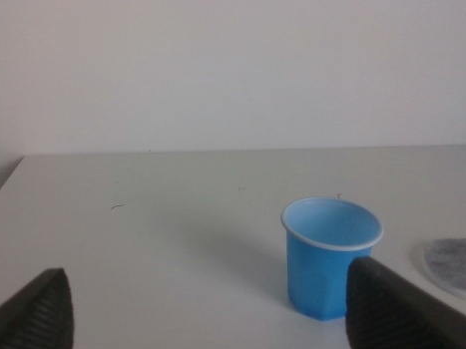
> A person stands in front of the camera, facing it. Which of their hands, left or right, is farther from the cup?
right
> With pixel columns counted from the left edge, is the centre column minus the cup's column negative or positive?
negative
